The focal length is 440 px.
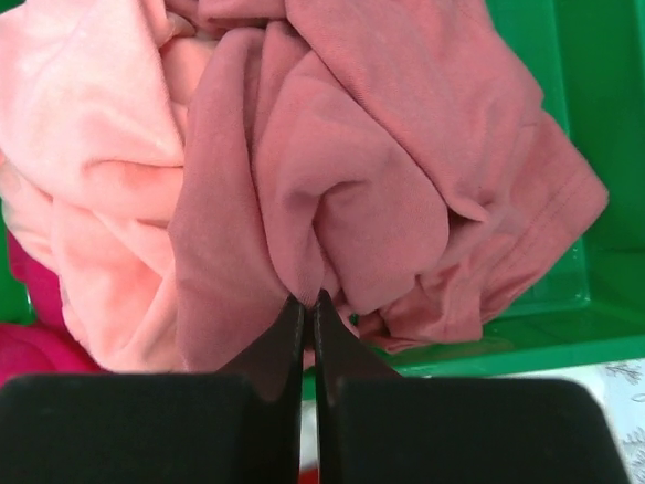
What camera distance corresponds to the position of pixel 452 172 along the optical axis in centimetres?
15.6

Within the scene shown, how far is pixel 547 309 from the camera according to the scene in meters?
0.263

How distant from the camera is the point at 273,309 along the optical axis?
14.0cm

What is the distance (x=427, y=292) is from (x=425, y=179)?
0.093m

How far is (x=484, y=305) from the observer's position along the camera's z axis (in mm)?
249

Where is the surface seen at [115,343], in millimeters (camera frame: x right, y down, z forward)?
(-77, 38, 159)

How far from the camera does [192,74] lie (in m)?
0.161

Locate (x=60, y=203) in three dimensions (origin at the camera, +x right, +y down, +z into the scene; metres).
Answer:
(-0.106, -0.015, 0.172)

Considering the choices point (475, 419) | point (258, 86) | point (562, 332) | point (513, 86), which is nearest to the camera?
point (475, 419)

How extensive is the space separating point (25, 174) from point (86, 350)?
3.53 inches

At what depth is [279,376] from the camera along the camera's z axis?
0.078 m

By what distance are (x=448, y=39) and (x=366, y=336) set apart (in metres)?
0.154

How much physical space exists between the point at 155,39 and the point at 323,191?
0.297ft

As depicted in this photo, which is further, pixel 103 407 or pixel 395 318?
pixel 395 318

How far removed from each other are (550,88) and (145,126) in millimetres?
237

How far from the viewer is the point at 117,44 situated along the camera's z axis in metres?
0.150

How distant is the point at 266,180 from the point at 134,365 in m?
0.083

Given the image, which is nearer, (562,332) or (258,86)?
(258,86)

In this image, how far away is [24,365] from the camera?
0.629 feet

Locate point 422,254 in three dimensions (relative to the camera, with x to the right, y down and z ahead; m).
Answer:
(0.034, 0.004, 0.148)

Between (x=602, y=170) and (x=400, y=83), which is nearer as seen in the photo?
(x=400, y=83)

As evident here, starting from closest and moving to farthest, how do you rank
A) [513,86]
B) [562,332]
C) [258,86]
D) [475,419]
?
1. [475,419]
2. [258,86]
3. [513,86]
4. [562,332]

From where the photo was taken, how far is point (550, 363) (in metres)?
0.208
